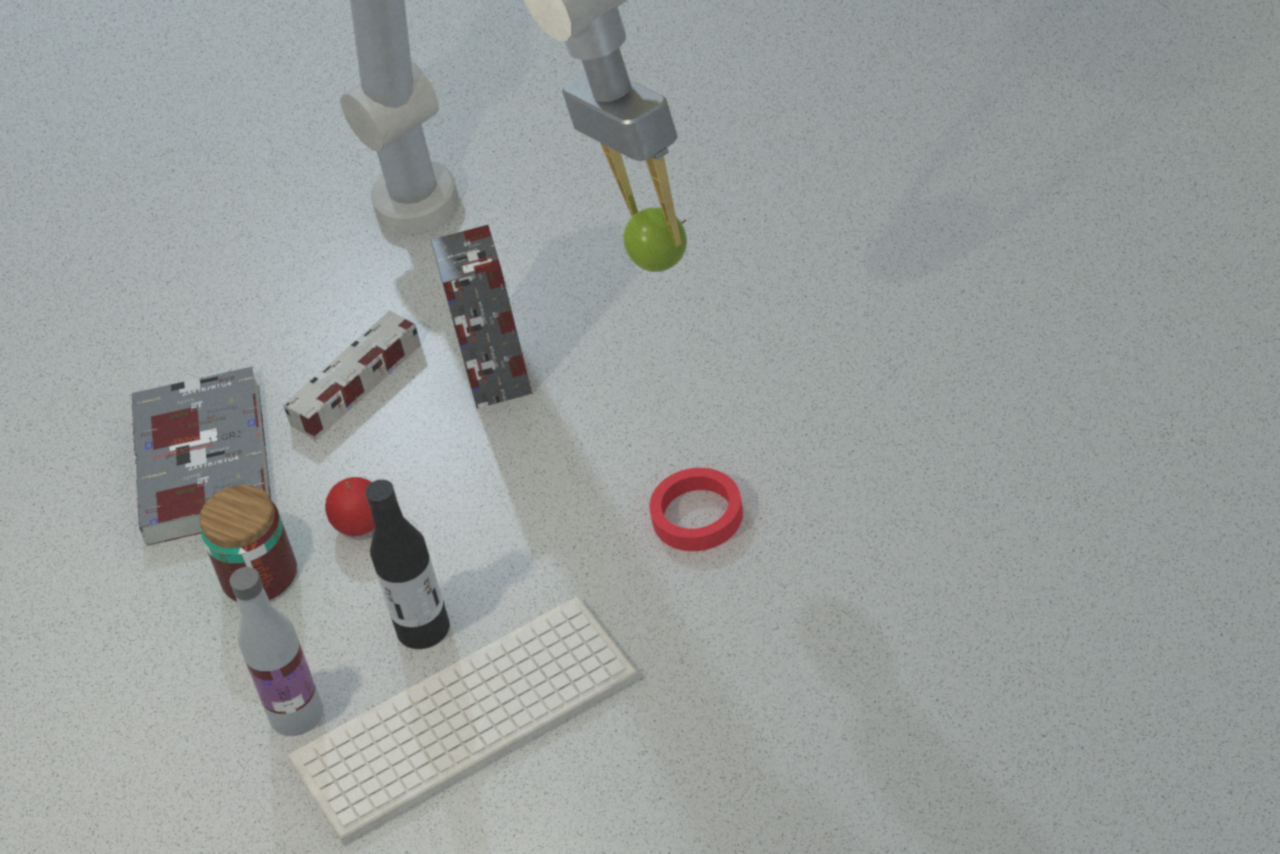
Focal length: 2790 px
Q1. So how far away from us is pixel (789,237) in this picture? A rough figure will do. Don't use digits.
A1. Three hundred thirty-nine centimetres.

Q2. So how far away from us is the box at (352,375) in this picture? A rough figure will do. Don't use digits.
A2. Three hundred twenty-eight centimetres.

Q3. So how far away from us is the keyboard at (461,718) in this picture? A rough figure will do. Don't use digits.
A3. Two hundred ninety-five centimetres.

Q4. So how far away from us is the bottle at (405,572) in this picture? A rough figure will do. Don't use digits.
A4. Two hundred ninety-four centimetres.

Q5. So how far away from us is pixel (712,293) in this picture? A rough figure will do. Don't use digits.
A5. Three hundred thirty-five centimetres.

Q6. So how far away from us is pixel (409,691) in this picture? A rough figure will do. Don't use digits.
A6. Two hundred ninety-nine centimetres.

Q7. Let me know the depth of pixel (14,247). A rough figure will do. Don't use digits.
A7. Three hundred fifty-eight centimetres.

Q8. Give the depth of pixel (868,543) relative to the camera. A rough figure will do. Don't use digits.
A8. Three hundred five centimetres.

